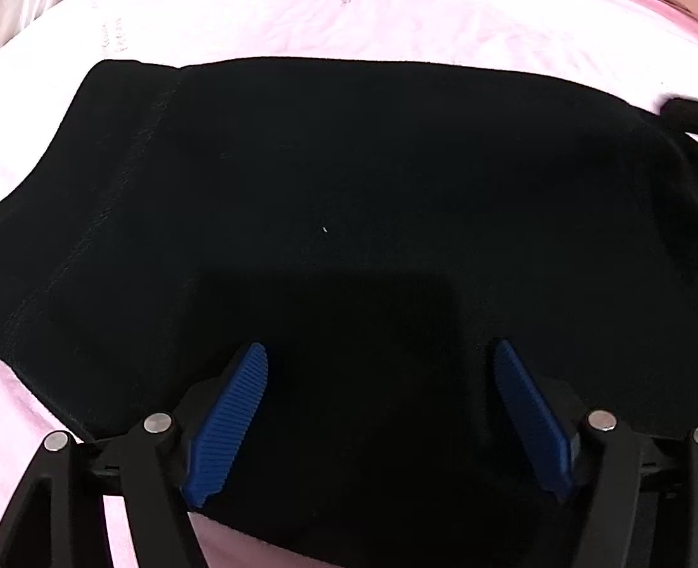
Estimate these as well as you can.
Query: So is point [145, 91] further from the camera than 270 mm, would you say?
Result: Nope.
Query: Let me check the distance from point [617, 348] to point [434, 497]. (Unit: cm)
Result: About 8.0 cm.
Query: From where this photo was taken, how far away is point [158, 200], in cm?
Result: About 14.2 cm.
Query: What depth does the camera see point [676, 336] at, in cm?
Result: About 11.2 cm.
